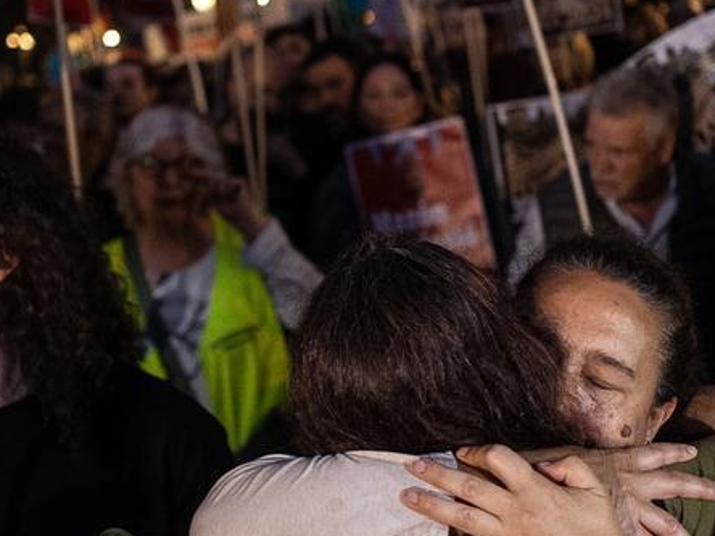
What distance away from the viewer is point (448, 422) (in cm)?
207

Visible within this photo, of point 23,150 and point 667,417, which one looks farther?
point 23,150

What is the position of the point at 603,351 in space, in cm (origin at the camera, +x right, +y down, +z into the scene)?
(36, 12, 244)

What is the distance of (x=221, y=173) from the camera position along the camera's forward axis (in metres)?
5.85

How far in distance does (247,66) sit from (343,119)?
36.2 feet

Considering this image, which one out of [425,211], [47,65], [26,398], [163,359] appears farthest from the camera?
[47,65]

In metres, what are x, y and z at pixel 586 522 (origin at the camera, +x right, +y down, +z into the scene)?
(0.27, 0.29, 1.91)

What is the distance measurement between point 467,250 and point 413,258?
505 centimetres

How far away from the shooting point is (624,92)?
581 centimetres

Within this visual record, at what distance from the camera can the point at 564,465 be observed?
6.37 ft

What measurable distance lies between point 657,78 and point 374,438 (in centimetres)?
398

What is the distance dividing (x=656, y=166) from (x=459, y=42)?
33.8ft

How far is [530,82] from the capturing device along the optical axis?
11.1m

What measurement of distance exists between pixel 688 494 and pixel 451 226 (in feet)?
16.9

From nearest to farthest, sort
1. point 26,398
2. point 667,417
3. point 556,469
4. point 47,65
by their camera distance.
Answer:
point 556,469 < point 667,417 < point 26,398 < point 47,65

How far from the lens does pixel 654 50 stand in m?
6.60

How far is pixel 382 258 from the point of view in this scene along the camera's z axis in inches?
85.5

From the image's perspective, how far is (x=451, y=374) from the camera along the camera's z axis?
207 centimetres

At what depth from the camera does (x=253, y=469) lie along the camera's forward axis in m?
2.11

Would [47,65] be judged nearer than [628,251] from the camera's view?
No

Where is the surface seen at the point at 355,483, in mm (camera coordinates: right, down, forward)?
(-3, 255, 1950)

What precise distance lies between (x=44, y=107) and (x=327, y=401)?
10107mm

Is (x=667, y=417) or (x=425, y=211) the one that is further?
(x=425, y=211)
